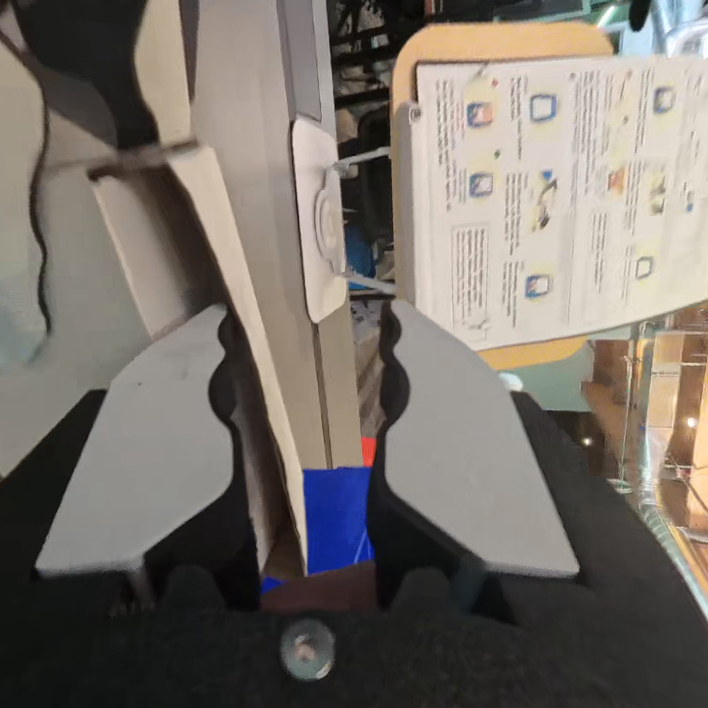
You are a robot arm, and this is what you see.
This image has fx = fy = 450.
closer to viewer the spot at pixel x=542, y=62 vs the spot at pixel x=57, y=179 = spot at pixel x=57, y=179
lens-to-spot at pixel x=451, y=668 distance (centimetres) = 5
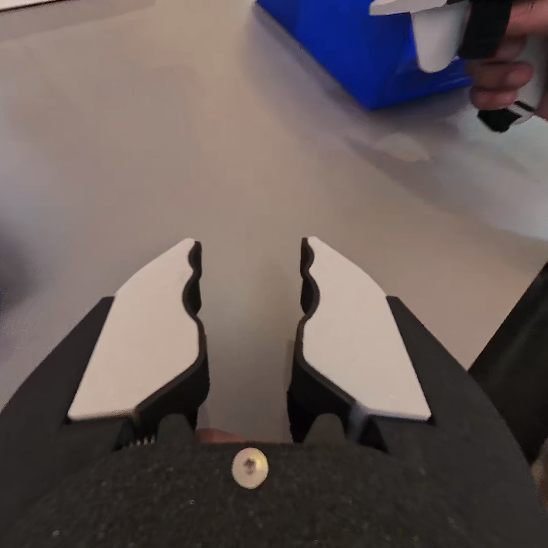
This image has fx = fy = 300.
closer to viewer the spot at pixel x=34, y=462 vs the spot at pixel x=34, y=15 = spot at pixel x=34, y=462
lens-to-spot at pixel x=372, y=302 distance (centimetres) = 9
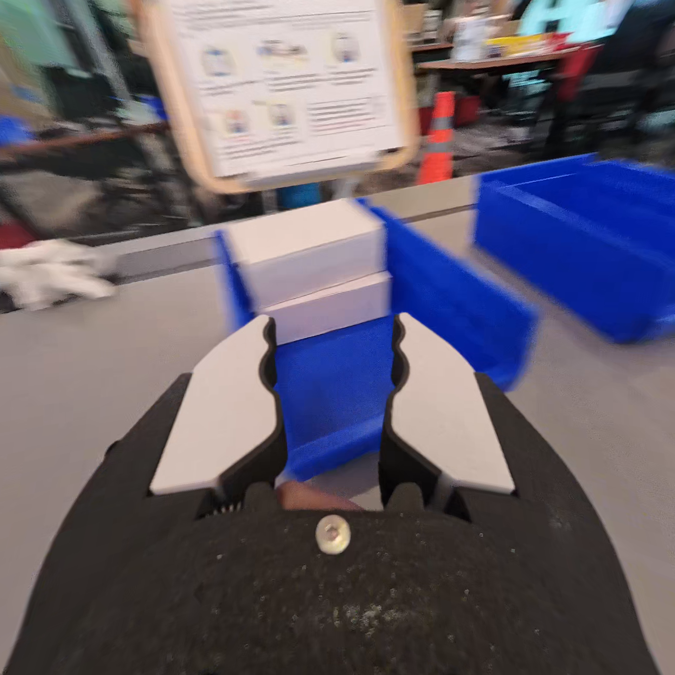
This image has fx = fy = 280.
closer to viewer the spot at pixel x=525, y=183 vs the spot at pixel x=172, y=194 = spot at pixel x=525, y=183
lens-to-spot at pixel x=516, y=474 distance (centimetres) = 6
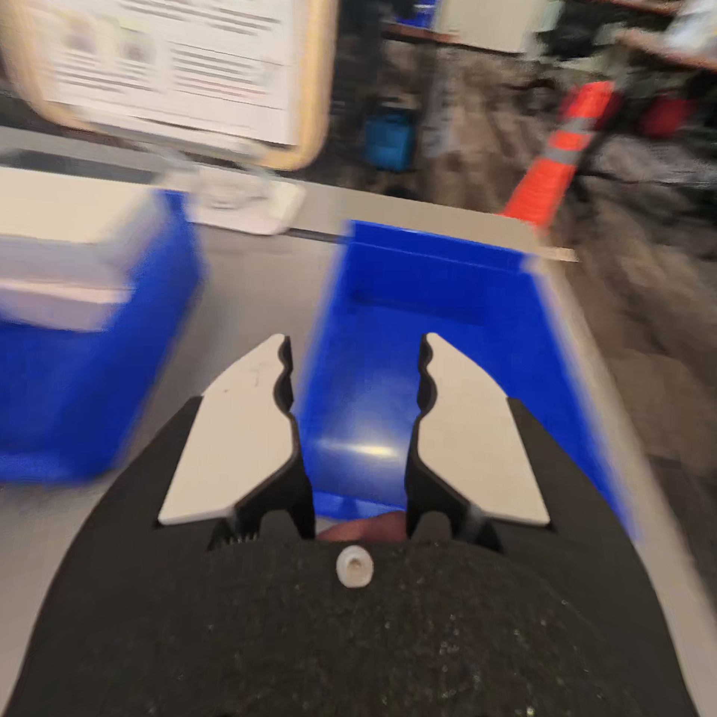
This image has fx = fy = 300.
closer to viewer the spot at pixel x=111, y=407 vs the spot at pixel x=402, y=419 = spot at pixel x=111, y=407
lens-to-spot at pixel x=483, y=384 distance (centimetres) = 10
